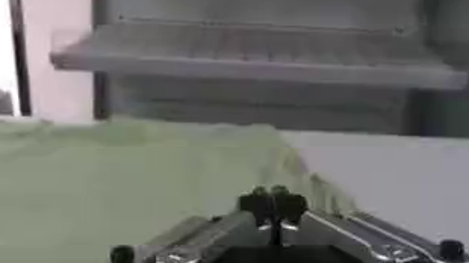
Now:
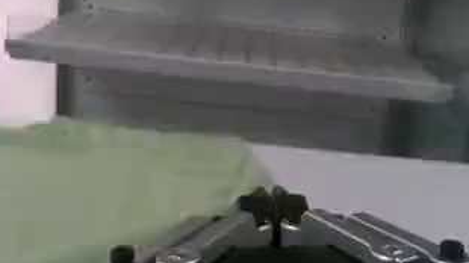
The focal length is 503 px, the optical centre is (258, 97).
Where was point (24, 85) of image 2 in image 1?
[66, 93]
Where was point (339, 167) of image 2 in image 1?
[361, 144]
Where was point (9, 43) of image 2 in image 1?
[53, 55]
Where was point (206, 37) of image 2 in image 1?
[231, 39]
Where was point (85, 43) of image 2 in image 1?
[122, 51]
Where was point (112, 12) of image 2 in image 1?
[142, 22]
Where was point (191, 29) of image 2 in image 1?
[216, 33]
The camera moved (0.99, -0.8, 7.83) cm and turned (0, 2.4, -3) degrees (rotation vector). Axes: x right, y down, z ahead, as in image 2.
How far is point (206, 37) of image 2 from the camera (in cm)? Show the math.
Match in image 1: (231, 39)
Lens distortion: small
With the camera's turn undone = (231, 39) rotated by (0, -2.4, 3) degrees = (213, 37)
Shift in x = 213 - 206 = 7 px, too small to triangulate
Depth: about 119.1 cm
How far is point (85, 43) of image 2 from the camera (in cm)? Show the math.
Match in image 1: (122, 51)
Lens distortion: small
With the camera's turn undone = (122, 51) rotated by (0, -2.4, 3) degrees = (102, 43)
Shift in x = 102 - 85 = 17 px
Pixels from centre = 102 - 258 = -156 px
Depth = (focal length * move right - pixels from centre * move ahead) / shift = (503 * 0.99 - (-156) * 7.83) / 17 = (497.97 - (-1221.48)) / 17 = 1719.45 / 17 = 101.1 cm
